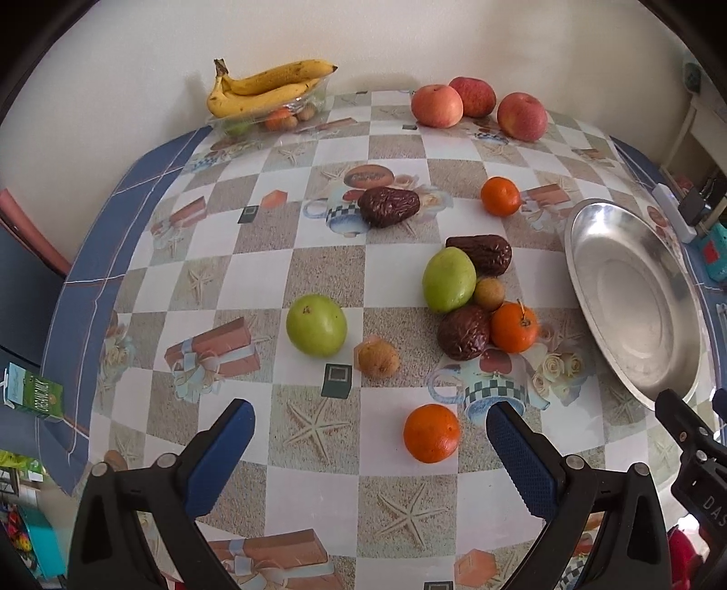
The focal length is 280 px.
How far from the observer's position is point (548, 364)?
7.17 inches

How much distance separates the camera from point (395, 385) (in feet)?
0.613

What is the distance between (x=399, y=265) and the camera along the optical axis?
0.226 m

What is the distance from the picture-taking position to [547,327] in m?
0.194

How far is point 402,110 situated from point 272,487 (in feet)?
1.620

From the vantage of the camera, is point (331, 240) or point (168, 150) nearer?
point (331, 240)

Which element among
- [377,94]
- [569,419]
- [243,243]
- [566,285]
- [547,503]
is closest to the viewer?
[547,503]

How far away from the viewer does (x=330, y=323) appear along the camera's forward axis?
16.6cm

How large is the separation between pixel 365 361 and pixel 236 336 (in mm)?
111

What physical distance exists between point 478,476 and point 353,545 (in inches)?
3.81

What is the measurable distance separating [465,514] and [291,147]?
427mm

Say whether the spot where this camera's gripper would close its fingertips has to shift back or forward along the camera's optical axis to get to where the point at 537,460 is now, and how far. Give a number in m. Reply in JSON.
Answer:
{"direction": "back", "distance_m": 0.065}

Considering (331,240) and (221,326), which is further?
(331,240)

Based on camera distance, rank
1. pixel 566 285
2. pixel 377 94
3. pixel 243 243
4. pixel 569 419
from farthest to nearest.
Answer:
pixel 377 94 > pixel 243 243 > pixel 566 285 > pixel 569 419

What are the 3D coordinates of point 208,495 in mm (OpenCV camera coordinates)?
(-49, 54, 63)

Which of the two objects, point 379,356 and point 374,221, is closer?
point 379,356

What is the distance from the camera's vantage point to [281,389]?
0.192 m

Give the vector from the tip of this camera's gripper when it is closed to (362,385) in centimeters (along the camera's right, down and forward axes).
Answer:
(-0.3, 1.1, 5.8)

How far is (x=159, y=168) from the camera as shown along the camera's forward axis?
367 mm

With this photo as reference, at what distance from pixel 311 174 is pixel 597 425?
37.4 centimetres

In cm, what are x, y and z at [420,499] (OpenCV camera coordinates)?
(3.5, 11.9, 15.4)

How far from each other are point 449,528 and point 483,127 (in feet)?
1.557

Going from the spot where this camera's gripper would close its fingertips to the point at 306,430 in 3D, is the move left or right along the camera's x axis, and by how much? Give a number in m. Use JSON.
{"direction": "left", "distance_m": 0.042}

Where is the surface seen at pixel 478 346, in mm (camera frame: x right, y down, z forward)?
(70, 17, 167)

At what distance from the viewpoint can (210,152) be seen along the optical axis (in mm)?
347

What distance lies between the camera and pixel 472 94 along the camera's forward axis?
28.9 cm

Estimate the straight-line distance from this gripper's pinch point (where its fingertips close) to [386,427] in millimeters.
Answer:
60
